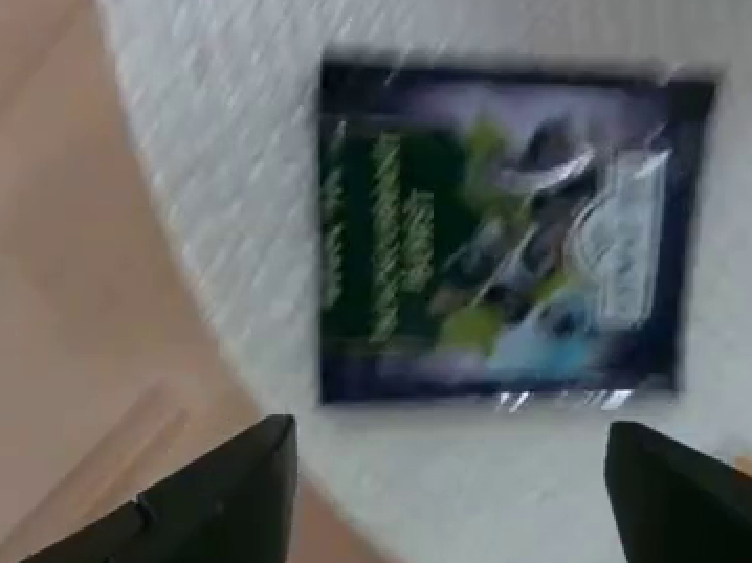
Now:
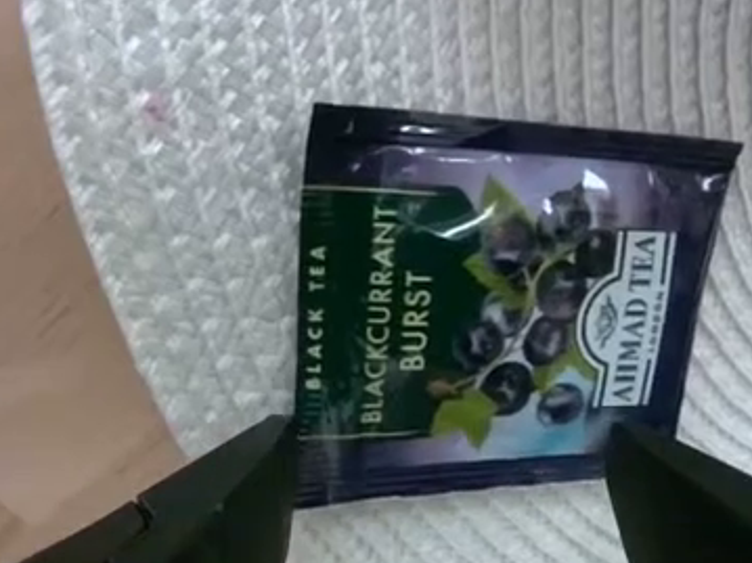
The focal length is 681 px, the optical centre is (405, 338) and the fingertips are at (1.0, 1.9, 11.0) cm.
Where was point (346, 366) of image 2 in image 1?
[363, 278]
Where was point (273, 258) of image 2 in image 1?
[298, 185]
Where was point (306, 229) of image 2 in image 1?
[324, 160]
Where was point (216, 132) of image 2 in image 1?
[250, 80]
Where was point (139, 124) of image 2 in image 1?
[188, 77]
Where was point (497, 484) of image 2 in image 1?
[507, 387]
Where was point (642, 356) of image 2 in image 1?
[639, 272]
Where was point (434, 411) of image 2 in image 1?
[442, 323]
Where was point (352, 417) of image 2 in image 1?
[370, 326]
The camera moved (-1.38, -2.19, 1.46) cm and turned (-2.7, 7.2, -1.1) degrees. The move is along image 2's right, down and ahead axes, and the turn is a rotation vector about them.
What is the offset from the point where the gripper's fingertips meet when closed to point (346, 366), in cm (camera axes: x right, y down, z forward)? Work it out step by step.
Match in image 1: (363, 278)
Lens distortion: small
With the camera's turn undone = (363, 278) rotated by (2.7, -7.2, 1.1) degrees = (277, 243)
Shift in y = 243 - 366 = -123 px
Pixels from centre = 243 - 338 = -95 px
Depth = (focal length × move down - pixels from centre × move ahead) / shift = (681 × (-2.19) - (-95) × 1.46) / (-123) = (-1491.39 - (-138.7)) / (-123) = -1352.69 / (-123) = 11.0 cm
Right of the camera = (x - centre x) × depth / focal length = (346 - 405) × 11.0 / 681 = -1.0 cm
Down from the camera = (y - centre y) × depth / focal length = (366 - 338) × 11.0 / 681 = 0.5 cm
From the fingertips = (right, down, depth) - fingertips = (-1.0, 0.5, 11.0) - (1.0, 1.9, 11.0) = (-2.0, -1.4, 0.0) cm
If I closed now, would that point be between the fingertips? maybe
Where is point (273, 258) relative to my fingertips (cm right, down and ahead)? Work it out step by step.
Match in image 1: (298, 185)
Lens distortion: small
With the camera's turn undone = (298, 185) rotated by (2.7, -7.2, 1.1) degrees = (210, 143)
Shift in y = 143 - 258 = -115 px
Pixels from centre = 143 - 338 = -195 px
Depth = (focal length × move down - pixels from centre × move ahead) / shift = (681 × (-2.19) - (-195) × 1.46) / (-115) = (-1491.39 - (-284.7)) / (-115) = -1206.69 / (-115) = 10.5 cm
Right of the camera = (x - centre x) × depth / focal length = (273 - 405) × 10.5 / 681 = -2.0 cm
Down from the camera = (y - centre y) × depth / focal length = (258 - 338) × 10.5 / 681 = -1.2 cm
From the fingertips = (right, down, depth) - fingertips = (-2.0, -1.2, 10.5) - (1.0, 1.9, 11.0) = (-3.0, -3.1, -0.5) cm
If I closed now, would that point be between the fingertips? no
